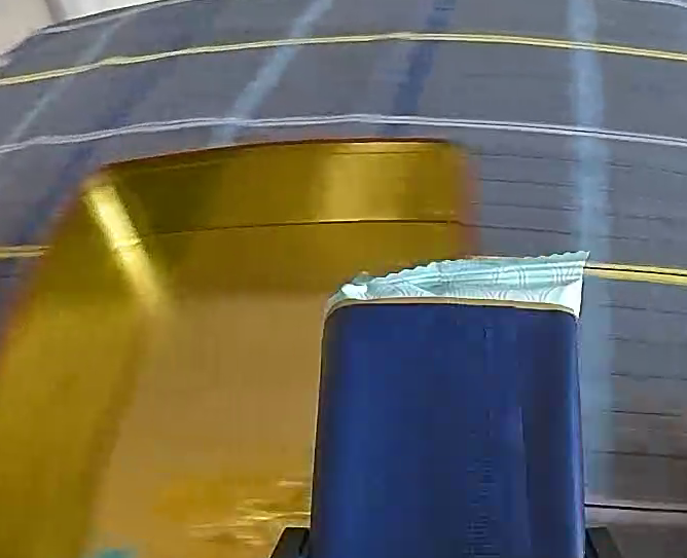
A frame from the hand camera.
- What's the depth of the surface at (230,538) in this frame in cm?
- It's roughly 19.9 cm from the lens.
- What's the depth of the surface at (429,12) in this frame in cm?
- It's roughly 45.1 cm from the lens.
- What's the depth of the surface at (80,9) in this frame in cm?
- It's roughly 104.0 cm from the lens.
- What's the depth of the surface at (24,521) in this frame in cm?
- It's roughly 21.8 cm from the lens.
- What's the depth of the surface at (336,479) in this frame in cm?
- It's roughly 10.9 cm from the lens.
